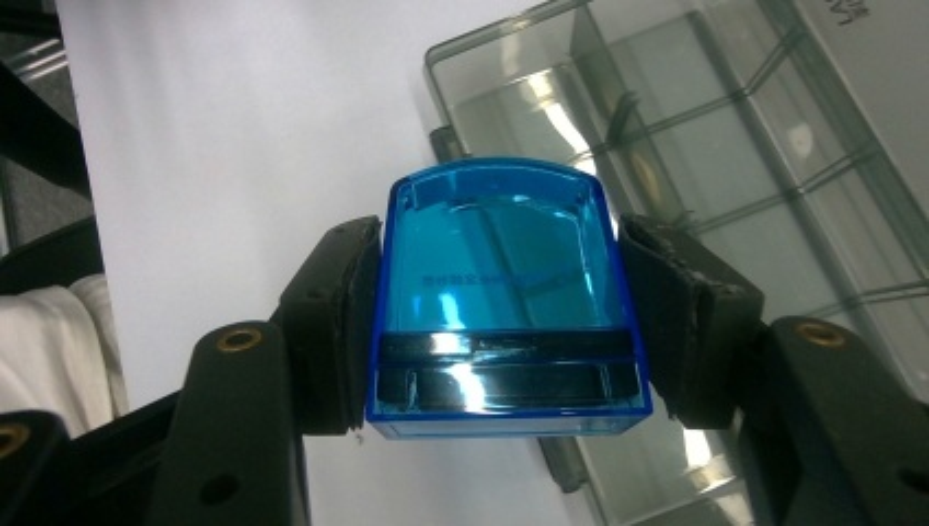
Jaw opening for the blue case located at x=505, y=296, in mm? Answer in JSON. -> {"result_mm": 47}
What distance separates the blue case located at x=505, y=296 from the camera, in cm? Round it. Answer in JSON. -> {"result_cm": 9}
